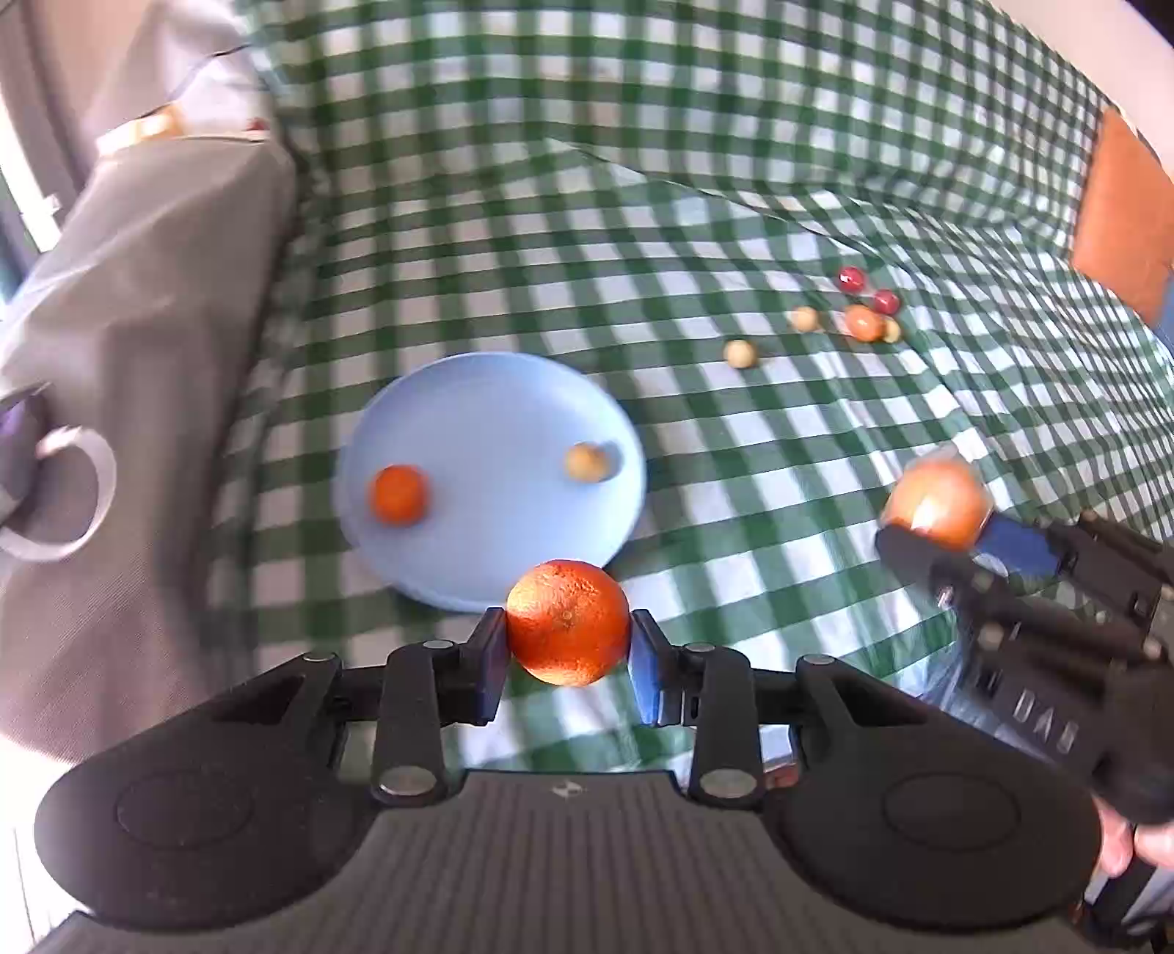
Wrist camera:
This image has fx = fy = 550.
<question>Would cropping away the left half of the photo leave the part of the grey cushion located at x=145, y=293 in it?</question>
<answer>No.</answer>
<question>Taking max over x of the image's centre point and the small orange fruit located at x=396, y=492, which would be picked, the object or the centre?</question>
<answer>The centre.</answer>
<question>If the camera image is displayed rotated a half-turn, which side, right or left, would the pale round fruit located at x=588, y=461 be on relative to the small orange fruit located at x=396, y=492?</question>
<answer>Left.</answer>
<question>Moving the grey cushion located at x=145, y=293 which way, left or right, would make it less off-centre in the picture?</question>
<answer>Right.</answer>
